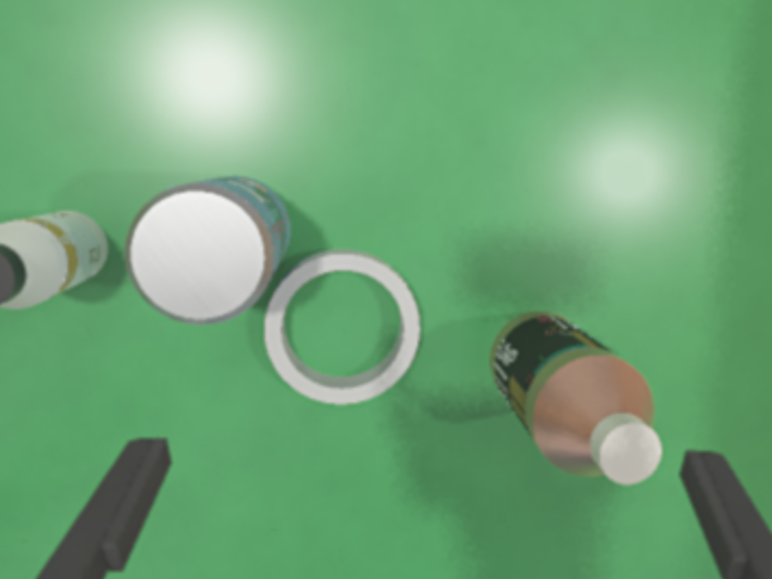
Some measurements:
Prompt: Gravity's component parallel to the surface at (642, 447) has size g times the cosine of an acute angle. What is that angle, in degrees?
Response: 90°.

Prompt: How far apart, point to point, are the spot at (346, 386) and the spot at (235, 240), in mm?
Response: 156 millimetres.

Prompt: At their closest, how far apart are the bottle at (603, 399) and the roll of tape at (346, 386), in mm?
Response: 54 millimetres.

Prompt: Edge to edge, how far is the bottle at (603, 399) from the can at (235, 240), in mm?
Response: 151 millimetres.

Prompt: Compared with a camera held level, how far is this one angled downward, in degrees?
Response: 78°.

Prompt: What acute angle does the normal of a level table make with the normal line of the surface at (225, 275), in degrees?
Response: 0°.

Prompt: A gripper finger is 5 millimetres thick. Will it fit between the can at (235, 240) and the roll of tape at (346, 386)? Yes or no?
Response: Yes.

